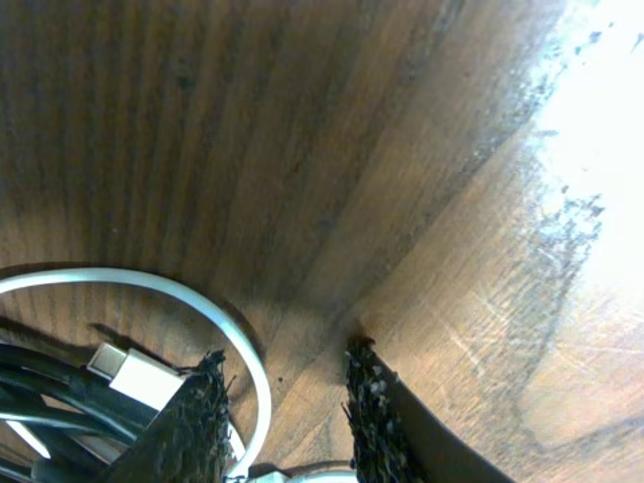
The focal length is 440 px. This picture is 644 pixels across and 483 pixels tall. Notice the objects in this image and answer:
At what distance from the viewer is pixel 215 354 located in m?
0.10

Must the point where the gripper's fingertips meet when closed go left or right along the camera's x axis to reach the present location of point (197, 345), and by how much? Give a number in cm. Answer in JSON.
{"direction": "left", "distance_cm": 2.0}

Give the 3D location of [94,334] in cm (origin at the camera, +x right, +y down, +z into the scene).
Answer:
(-6.1, 2.5, 11.0)

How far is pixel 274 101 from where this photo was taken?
2.60 inches

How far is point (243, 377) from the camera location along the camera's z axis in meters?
0.11

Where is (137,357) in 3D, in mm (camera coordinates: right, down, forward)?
(-48, 30, 109)

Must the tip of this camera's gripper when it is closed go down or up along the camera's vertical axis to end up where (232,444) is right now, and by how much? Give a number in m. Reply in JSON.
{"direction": "down", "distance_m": 0.025}

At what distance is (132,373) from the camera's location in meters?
0.11

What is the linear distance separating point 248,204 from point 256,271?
0.052ft

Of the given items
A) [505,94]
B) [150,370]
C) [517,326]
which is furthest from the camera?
[150,370]

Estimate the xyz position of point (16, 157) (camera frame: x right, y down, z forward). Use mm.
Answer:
(-60, -17, 80)

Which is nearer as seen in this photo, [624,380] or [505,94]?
[505,94]

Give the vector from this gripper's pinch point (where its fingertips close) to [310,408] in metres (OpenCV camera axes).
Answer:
(0.007, 0.009, 0.019)

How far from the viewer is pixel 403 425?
2.63 inches

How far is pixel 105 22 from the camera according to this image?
62mm

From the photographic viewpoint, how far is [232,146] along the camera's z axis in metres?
0.07

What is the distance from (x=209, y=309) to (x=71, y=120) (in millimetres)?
46

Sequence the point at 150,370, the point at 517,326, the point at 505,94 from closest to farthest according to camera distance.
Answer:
the point at 505,94
the point at 517,326
the point at 150,370

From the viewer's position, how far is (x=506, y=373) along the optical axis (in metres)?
0.09

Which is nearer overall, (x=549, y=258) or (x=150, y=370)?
(x=549, y=258)

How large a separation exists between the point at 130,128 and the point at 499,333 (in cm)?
7.8

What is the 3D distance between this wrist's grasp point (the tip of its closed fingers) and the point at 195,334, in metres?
0.03

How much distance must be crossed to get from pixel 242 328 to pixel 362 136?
54 mm

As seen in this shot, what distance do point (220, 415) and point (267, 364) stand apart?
0.02 m

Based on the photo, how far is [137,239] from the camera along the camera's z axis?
88 mm

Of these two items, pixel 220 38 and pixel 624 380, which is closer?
pixel 220 38
